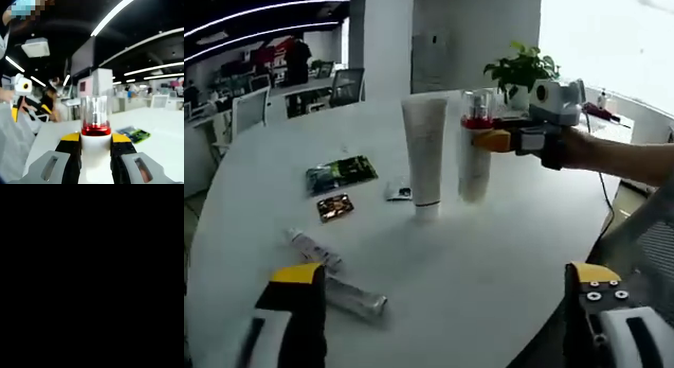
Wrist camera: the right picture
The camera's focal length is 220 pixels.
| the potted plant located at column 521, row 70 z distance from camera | 34.7 in. |
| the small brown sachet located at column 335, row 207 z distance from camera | 14.7 in. |
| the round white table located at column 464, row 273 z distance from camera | 10.5 in. |
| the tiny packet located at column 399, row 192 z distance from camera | 16.2 in. |
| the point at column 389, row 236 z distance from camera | 12.7 in. |
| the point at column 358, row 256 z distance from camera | 11.4 in. |
